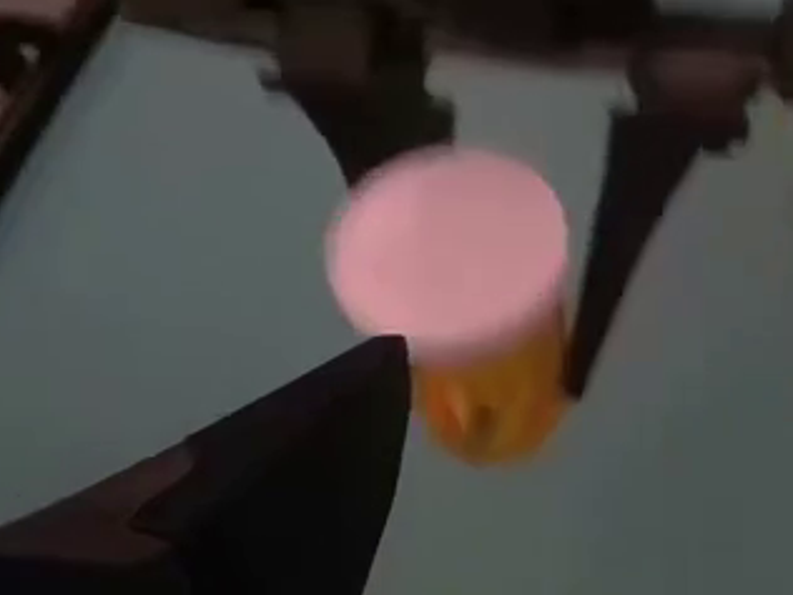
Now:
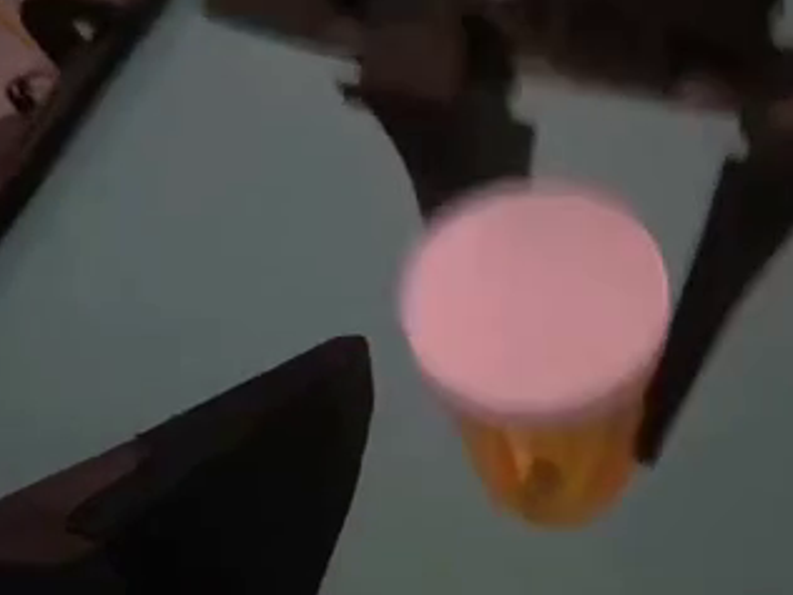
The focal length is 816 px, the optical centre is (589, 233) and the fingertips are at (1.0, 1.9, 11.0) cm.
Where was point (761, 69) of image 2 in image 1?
[640, 32]
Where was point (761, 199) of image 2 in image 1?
[651, 146]
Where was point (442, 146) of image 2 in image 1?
[362, 126]
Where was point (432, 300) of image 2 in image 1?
[360, 260]
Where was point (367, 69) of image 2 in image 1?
[285, 62]
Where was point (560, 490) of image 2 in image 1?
[497, 433]
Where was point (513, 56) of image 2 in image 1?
[425, 42]
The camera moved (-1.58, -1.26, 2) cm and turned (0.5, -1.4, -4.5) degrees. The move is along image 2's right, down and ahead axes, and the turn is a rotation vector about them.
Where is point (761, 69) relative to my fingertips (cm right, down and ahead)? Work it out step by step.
Match in image 1: (640, 32)
Lens distortion: small
Corrected for the turn = (640, 32) rotated by (-0.5, 1.4, 4.5) degrees = (675, 45)
Parallax in x = 675 − 761 = -86 px
Pixels from centre = 675 − 589 = 86 px
Depth = (focal length × move right − pixels from centre × move ahead) ÷ parallax = (816 × (-1.58) − 86 × 2) ÷ (-86) = (-1289.28 − 172) ÷ (-86) = -1461.28 ÷ (-86) = 17.0 cm
Right of the camera = (x − centre x) × depth ÷ focal length = (761 − 589) × 17.0 ÷ 816 = 3.6 cm
Down from the camera = (y − centre y) × depth ÷ focal length = (69 − 233) × 17.0 ÷ 816 = -3.4 cm
Offset = (right, down, depth) − fingertips = (3.6, -3.4, 17.0) − (1.0, 1.9, 11.0) = (2.6, -5.3, 6.0) cm
Would the fingertips close on that exact spot? no
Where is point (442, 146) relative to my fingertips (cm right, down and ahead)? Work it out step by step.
Match in image 1: (362, 126)
Lens distortion: small
Corrected for the turn = (362, 126) rotated by (-0.5, 1.4, 4.5) degrees = (392, 117)
Parallax in x = 392 − 442 = -50 px
Pixels from centre = 392 − 589 = -197 px
Depth = (focal length × move right − pixels from centre × move ahead) ÷ parallax = (816 × (-1.58) − (-197) × 2) ÷ (-50) = (-1289.28 − (-394)) ÷ (-50) = -895.28 ÷ (-50) = 17.9 cm
Right of the camera = (x − centre x) × depth ÷ focal length = (442 − 589) × 17.9 ÷ 816 = -3.2 cm
Down from the camera = (y − centre y) × depth ÷ focal length = (146 − 233) × 17.9 ÷ 816 = -1.9 cm
Offset = (right, down, depth) − fingertips = (-3.2, -1.9, 17.9) − (1.0, 1.9, 11.0) = (-4.2, -3.8, 6.9) cm
Would the fingertips close on that exact spot? no
